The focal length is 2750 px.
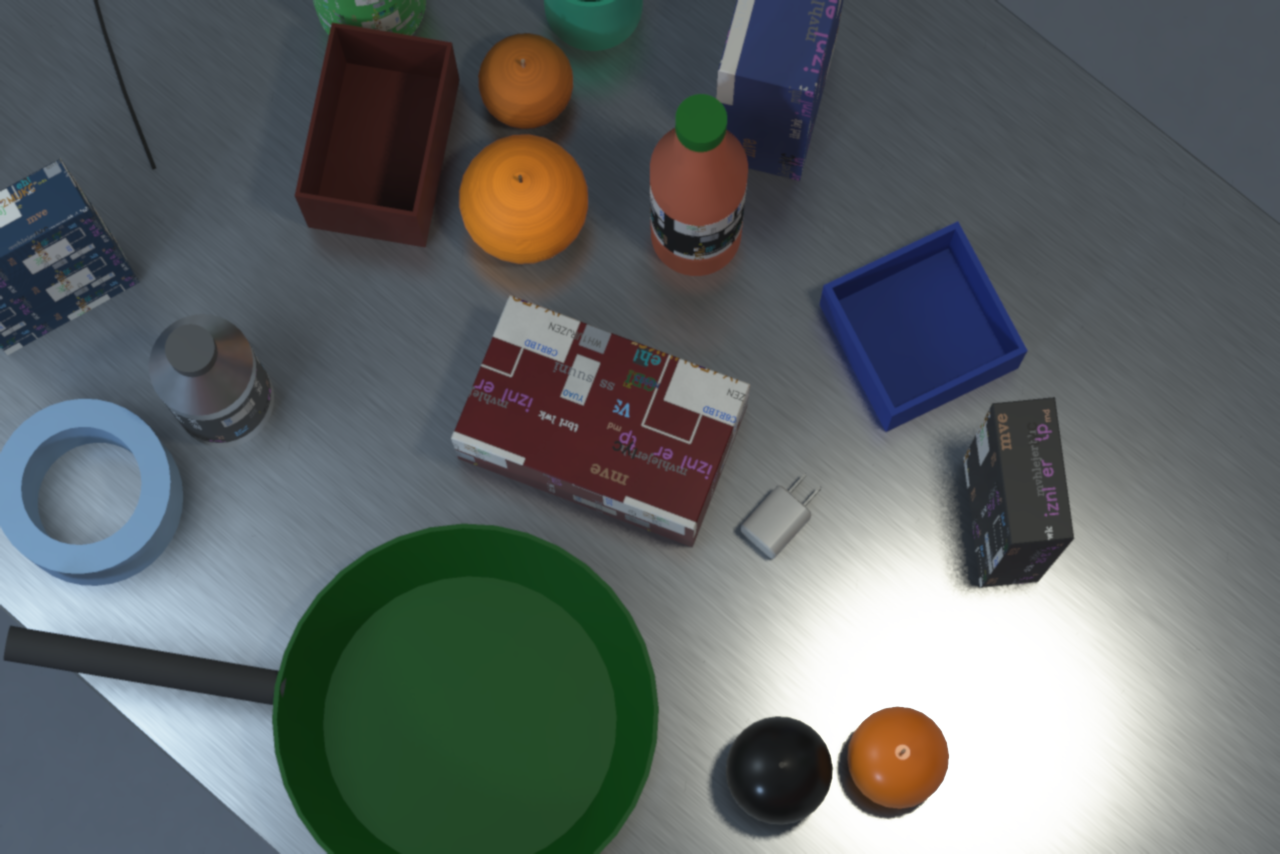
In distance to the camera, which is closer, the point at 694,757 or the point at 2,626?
the point at 694,757

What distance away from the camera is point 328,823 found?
1.707 m

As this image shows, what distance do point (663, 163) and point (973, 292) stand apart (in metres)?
0.257

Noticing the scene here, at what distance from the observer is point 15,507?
5.687 feet

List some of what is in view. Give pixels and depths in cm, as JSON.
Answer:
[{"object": "plug", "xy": [777, 520], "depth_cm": 175.2}, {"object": "bottle", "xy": [698, 190], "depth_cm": 165.7}]

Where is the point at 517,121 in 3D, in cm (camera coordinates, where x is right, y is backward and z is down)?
(-8.0, -180.0, -20.0)

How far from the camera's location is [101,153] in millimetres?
1834

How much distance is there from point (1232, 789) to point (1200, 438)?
227mm

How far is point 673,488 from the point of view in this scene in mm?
1716

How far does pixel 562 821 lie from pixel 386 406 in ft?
0.962

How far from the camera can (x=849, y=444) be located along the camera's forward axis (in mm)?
1787

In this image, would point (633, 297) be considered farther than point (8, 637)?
Yes

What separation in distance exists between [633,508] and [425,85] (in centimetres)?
33.4

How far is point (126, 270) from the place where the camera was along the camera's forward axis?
5.841 feet

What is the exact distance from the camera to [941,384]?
179.3 centimetres

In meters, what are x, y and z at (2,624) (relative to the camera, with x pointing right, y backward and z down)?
(-0.630, -2.721, 0.195)

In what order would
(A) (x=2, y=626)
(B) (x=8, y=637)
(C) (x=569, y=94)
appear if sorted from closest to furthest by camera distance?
1. (B) (x=8, y=637)
2. (C) (x=569, y=94)
3. (A) (x=2, y=626)

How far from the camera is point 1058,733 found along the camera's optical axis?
1746 mm
